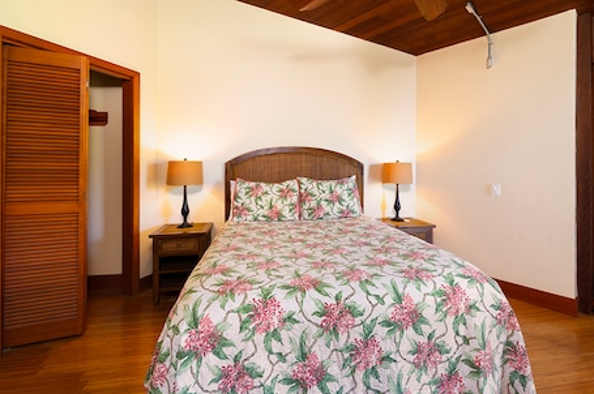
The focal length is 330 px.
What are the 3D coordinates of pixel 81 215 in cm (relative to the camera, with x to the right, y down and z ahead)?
(-154, 12, 252)

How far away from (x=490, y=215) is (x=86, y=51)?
388 cm

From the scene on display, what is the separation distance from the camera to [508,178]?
3067 millimetres

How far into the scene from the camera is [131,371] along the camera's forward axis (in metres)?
2.17

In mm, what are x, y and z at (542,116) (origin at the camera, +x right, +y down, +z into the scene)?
(2200, -724, 2803)

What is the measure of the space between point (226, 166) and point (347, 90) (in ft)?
5.36

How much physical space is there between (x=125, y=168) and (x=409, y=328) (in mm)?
2869

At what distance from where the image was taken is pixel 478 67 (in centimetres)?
322

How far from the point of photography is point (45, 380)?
2091 millimetres

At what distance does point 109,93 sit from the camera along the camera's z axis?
3.35 metres

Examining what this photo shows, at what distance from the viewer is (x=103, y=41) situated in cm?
277

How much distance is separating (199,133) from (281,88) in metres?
1.01

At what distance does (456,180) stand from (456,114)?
0.73 m

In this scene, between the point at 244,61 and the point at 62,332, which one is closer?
the point at 62,332

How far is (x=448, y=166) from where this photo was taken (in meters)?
3.60

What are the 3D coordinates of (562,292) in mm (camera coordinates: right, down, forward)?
(2261, 806, 2786)

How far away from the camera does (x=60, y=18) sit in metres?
2.43

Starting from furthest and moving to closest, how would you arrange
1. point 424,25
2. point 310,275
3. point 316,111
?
point 316,111 → point 424,25 → point 310,275

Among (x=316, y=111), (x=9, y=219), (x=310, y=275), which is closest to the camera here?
(x=310, y=275)

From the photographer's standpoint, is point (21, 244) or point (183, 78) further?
point (183, 78)

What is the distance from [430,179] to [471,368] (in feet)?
8.60

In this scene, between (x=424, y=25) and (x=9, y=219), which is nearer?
(x=9, y=219)

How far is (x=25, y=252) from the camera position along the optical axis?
2375 millimetres
